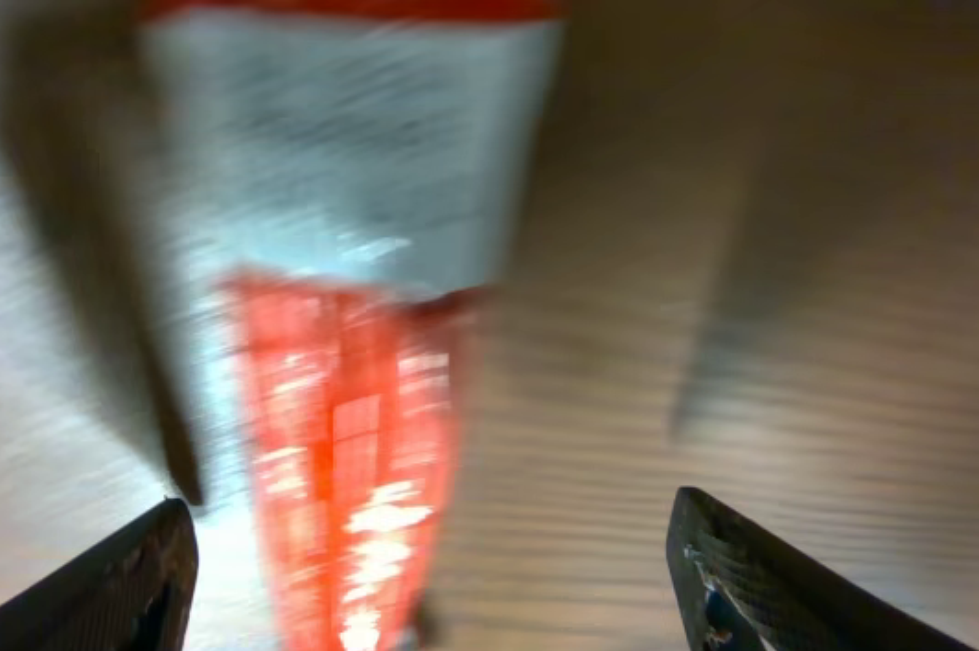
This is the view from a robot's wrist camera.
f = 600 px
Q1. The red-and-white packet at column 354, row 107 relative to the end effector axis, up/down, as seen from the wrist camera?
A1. 6.6 centimetres up.

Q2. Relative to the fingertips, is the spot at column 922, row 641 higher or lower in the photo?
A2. Lower.

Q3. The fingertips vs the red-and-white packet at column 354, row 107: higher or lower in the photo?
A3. Lower.

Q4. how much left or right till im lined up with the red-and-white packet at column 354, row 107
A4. 0.7 centimetres left.

